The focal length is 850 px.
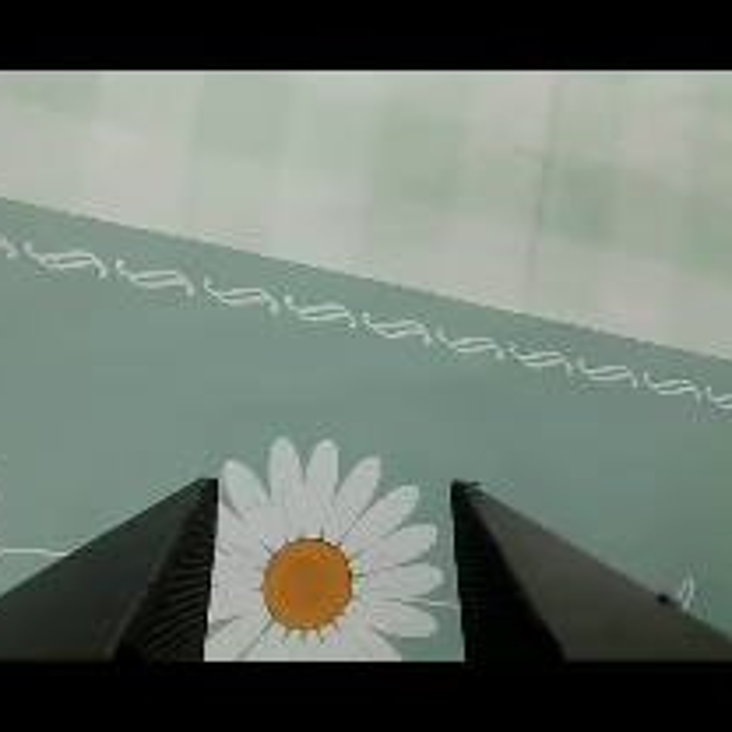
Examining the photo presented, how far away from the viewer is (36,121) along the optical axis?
0.324 metres

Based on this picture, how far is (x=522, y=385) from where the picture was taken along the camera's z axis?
37.8cm

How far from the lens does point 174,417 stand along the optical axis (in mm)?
333

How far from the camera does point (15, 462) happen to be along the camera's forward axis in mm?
315

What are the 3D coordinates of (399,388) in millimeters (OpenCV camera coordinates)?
(14, 10, 361)

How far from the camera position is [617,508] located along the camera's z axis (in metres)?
0.388

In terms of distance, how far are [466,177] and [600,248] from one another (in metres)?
0.072

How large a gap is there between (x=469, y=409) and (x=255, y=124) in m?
0.151

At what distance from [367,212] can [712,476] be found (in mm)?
206

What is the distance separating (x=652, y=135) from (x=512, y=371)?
5.28 inches

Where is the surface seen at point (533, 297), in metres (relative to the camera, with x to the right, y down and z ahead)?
(0.075, -0.031, 0.381)

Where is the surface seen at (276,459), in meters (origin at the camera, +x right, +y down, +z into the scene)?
(-0.037, 0.038, 0.344)

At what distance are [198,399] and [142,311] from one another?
0.135 ft

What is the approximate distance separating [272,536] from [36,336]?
12.1cm

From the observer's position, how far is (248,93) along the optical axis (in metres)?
0.349

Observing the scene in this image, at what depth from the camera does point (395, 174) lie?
0.365 m

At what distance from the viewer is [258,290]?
1.134ft

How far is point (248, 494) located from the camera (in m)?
0.340
